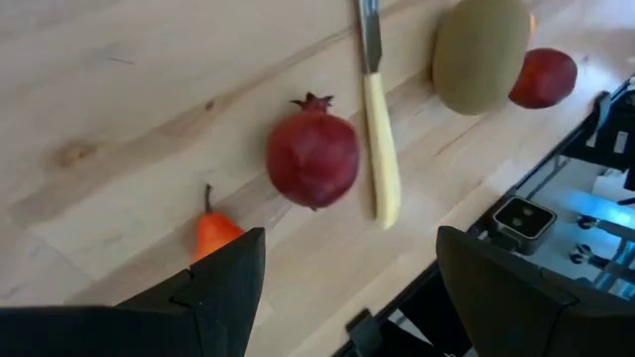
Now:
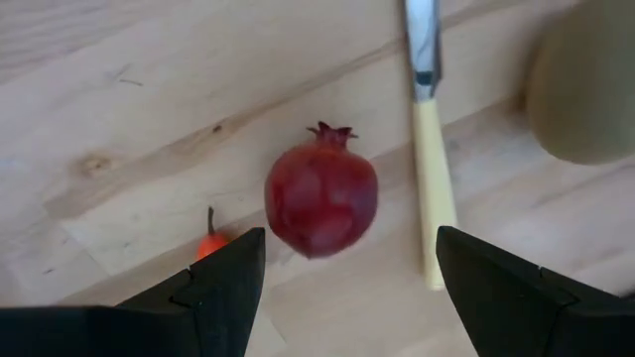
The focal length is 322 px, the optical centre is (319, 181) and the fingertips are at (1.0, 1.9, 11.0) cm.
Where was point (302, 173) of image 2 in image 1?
[307, 134]
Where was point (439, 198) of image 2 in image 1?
[387, 151]
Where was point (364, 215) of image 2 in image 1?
[358, 162]
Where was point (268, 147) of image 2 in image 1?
[252, 123]
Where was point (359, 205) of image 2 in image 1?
[352, 157]
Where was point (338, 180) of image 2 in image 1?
[337, 137]
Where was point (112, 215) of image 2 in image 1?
[97, 210]
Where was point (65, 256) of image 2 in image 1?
[37, 267]
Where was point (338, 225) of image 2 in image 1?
[339, 175]
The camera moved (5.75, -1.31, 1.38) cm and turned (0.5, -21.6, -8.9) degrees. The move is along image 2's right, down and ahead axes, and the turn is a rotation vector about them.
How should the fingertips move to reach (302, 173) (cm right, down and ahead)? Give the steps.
Same point in image 1: (307, 134)
Lens distortion: small
With the camera's turn undone = (307, 134) rotated by (-0.5, 21.6, 8.9) degrees = (440, 143)
Disparity in x = 440 − 302 = 138 px
Pixels from centre = 440 − 319 = 121 px
Depth = (focal length × move right − pixels from centre × move ahead) / disparity = (322 × 5.75 − 121 × 1.38) / 138 = (1851.5 − 166.98) / 138 = 1684.52 / 138 = 12.2 cm
Right of the camera = (x − centre x) × depth / focal length = (302 − 319) × 12.2 / 322 = -0.6 cm
Down from the camera = (y − centre y) × depth / focal length = (173 − 181) × 12.2 / 322 = -0.3 cm
From the fingertips = (right, down, depth) − fingertips = (-0.6, -0.3, 12.2) − (1.0, 1.9, 11.0) = (-1.6, -2.2, 1.2) cm
Between the fingers? no
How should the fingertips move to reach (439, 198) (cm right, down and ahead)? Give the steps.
Same point in image 1: (387, 151)
Lens distortion: small
With the camera's turn undone = (387, 151) rotated by (-0.5, 21.6, 8.9) degrees = (536, 172)
Disparity in x = 536 − 439 = 97 px
Pixels from centre = 536 − 319 = 217 px
Depth = (focal length × move right − pixels from centre × move ahead) / disparity = (322 × 5.75 − 217 × 1.38) / 97 = (1851.5 − 299.46) / 97 = 1552.04 / 97 = 16.0 cm
Right of the camera = (x − centre x) × depth / focal length = (439 − 319) × 16.0 / 322 = 6.0 cm
Down from the camera = (y − centre y) × depth / focal length = (198 − 181) × 16.0 / 322 = 0.8 cm
From the fingertips = (right, down, depth) − fingertips = (6.0, 0.8, 16.0) − (1.0, 1.9, 11.0) = (5.0, -1.1, 5.0) cm
Between the fingers? no
